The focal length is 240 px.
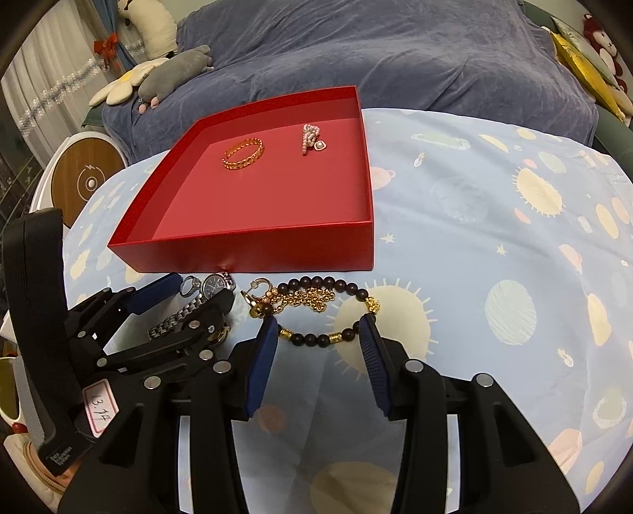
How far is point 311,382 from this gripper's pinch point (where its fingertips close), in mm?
38

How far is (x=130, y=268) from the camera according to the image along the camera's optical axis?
8.63 inches

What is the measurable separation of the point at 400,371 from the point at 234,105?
0.91 metres

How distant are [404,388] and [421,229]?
13.5 centimetres

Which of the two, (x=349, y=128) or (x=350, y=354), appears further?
(x=349, y=128)

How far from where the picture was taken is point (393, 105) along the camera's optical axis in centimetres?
61.0

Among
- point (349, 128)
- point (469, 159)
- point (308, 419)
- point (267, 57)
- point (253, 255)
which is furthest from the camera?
point (267, 57)

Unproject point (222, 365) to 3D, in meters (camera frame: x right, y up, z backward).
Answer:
(-0.033, -0.038, -0.075)

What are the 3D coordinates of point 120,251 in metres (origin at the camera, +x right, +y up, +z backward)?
(-0.187, 0.005, -0.178)

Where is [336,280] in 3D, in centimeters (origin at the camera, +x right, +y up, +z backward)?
(1.4, -1.6, -16.6)

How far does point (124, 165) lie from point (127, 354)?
126.9cm

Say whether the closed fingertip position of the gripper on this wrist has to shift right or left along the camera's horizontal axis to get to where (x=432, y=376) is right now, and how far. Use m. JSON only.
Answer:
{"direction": "right", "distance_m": 0.038}

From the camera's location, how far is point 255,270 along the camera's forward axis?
0.584 ft

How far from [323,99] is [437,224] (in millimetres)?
224

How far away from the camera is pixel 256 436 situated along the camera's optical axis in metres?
0.12

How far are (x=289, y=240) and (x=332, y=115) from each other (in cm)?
23.6

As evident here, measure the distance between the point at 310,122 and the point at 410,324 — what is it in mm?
289

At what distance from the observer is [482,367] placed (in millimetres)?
112

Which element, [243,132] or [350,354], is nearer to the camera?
[350,354]

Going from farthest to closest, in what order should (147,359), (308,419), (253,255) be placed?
1. (253,255)
2. (308,419)
3. (147,359)

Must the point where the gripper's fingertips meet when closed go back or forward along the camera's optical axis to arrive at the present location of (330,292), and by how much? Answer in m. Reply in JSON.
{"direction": "forward", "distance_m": 0.033}

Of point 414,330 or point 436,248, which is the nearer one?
point 414,330

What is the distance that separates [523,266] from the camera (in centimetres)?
13.7

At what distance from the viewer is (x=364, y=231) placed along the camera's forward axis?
0.430 feet

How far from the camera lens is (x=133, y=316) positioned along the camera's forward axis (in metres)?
0.18

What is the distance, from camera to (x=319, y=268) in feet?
0.54

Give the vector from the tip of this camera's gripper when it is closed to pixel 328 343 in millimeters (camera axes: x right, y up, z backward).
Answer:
(6, -16, -12)
